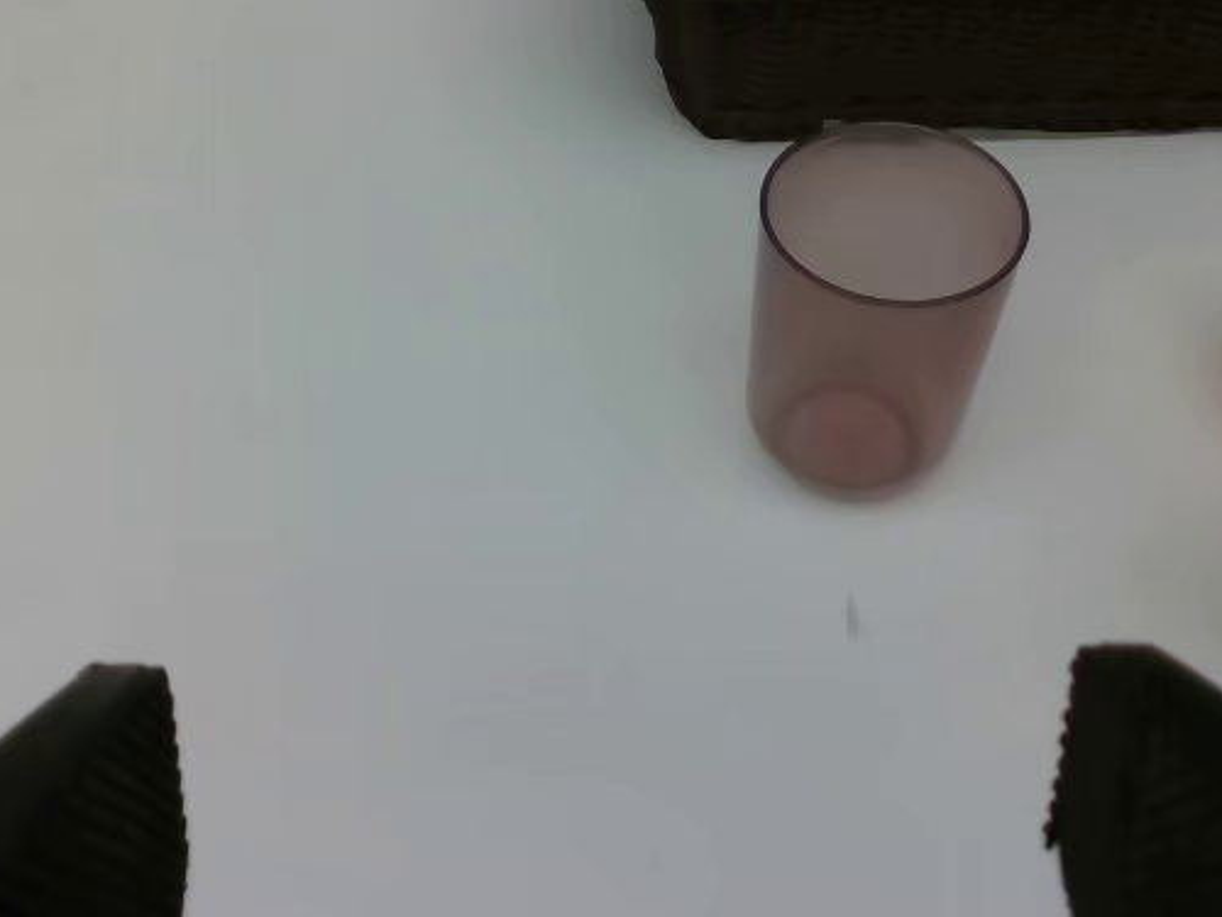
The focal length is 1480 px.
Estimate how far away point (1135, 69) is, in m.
0.506
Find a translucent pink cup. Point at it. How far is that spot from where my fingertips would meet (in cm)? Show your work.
Where the fingertips would meet: at (621, 701), depth ≈ 12.4 cm
Translucent pink cup: at (895, 226), depth ≈ 40.7 cm
Ahead = object depth - fingertip depth = 40.7 - 12.4 = 28.3 cm
Right of the fingertips ≈ 8.3 cm
Down from the fingertips ≈ -6.1 cm
Straight-line distance = √(ahead² + right² + down²) = √(28.3² + 8.3² + (-6.1)²) = 30.1 cm
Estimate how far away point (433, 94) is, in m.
0.554
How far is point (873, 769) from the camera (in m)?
0.385
